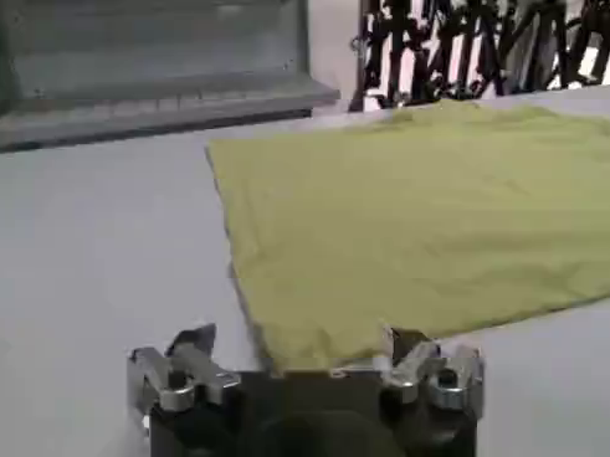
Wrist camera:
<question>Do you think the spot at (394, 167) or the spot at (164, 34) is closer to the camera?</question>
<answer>the spot at (394, 167)</answer>
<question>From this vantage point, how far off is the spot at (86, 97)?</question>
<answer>45.3 inches</answer>
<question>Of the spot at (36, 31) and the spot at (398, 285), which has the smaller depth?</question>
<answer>the spot at (398, 285)</answer>
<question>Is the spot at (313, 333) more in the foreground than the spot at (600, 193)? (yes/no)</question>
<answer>yes</answer>
